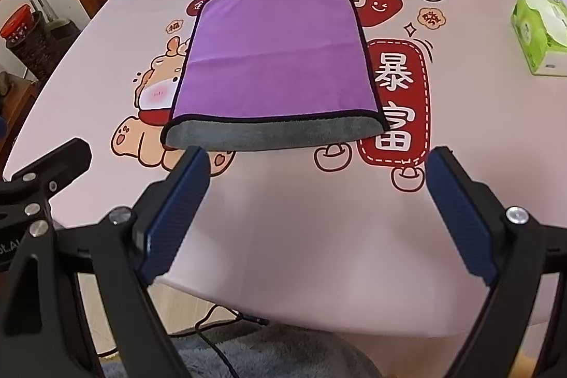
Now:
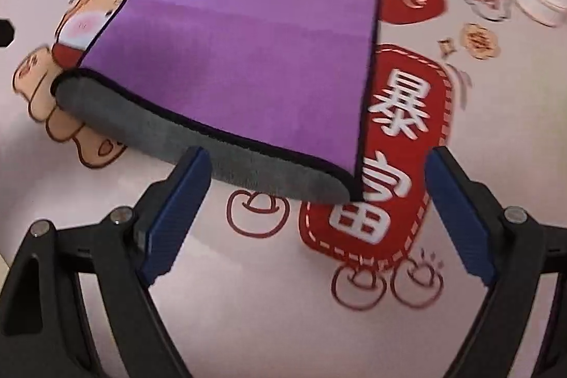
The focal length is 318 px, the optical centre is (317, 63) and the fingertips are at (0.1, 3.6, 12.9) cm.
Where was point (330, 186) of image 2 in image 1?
[370, 123]
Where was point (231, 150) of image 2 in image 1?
[306, 124]
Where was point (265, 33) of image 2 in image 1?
[293, 58]
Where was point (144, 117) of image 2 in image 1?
[242, 128]
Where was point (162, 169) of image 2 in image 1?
[265, 156]
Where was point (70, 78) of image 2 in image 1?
[173, 126]
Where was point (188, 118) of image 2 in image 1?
[272, 117]
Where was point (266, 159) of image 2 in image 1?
[329, 121]
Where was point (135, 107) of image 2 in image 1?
[232, 125]
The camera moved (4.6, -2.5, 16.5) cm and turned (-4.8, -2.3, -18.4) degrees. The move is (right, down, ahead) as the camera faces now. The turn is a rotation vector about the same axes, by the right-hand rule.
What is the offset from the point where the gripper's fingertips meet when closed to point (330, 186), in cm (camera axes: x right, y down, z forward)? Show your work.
Match in image 1: (370, 123)
Lens distortion: small
Without the rotation = (370, 123) rotated by (4.8, 2.3, 18.4) degrees = (365, 112)
Disparity in y = 112 - 186 = -74 px
Pixels from centre = 112 - 63 = 49 px
Depth = (focal length * move down - pixels from centre * move ahead) / disparity = (318 * (-2.5) - 49 * 16.5) / (-74) = (-795 - 808.5) / (-74) = -1603.5 / (-74) = 21.7 cm
Right of the camera ≈ 0.9 cm
Down from the camera ≈ 8.8 cm
Offset = (right, down, depth) - fingertips = (0.9, 8.8, 21.7) - (0.1, 3.6, 12.9) = (0.8, 5.2, 8.8) cm
Between the fingers? no
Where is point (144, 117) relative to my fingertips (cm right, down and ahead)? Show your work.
Match in image 1: (242, 128)
Lens distortion: too large to triangulate
Depth ≈ 22.4 cm
Right of the camera ≈ -13.9 cm
Down from the camera ≈ 4.3 cm
Offset = (right, down, depth) - fingertips = (-13.9, 4.3, 22.4) - (0.1, 3.6, 12.9) = (-14.0, 0.7, 9.5) cm
Between the fingers? no
